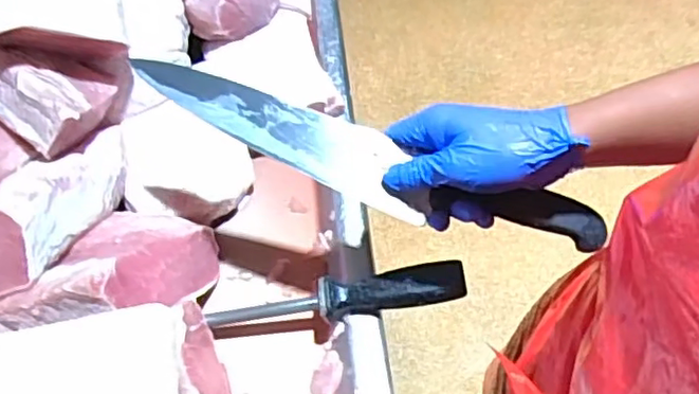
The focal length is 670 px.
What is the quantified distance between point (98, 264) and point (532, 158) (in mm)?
340

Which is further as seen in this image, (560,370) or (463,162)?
(463,162)

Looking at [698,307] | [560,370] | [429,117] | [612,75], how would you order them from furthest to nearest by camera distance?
[612,75] → [429,117] → [560,370] → [698,307]

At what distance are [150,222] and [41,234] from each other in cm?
8.5

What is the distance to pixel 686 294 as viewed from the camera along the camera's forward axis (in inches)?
8.43

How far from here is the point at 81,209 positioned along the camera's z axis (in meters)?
0.586

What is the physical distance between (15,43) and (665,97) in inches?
20.07

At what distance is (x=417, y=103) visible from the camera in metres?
1.759

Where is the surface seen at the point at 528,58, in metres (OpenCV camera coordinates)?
(0.491, -0.379, 1.791)

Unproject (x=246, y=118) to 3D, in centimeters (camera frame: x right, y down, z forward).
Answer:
(-7.6, -5.9, 50.1)

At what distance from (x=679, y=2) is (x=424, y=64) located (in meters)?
0.762

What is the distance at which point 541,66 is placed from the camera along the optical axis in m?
1.773

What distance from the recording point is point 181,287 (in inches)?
22.67

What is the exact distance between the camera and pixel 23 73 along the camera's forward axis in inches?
22.04

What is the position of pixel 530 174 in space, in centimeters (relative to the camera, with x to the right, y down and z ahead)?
(11.9, -1.5, 43.1)

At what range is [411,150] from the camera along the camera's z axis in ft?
1.594

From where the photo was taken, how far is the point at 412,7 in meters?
1.921

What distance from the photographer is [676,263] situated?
0.225 m

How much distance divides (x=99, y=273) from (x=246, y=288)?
14.4 cm

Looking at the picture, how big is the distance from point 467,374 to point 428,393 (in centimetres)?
9.1

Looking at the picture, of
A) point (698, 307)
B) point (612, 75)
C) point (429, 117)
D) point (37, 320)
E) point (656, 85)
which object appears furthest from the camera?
point (612, 75)

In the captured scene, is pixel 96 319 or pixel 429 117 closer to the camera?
pixel 96 319
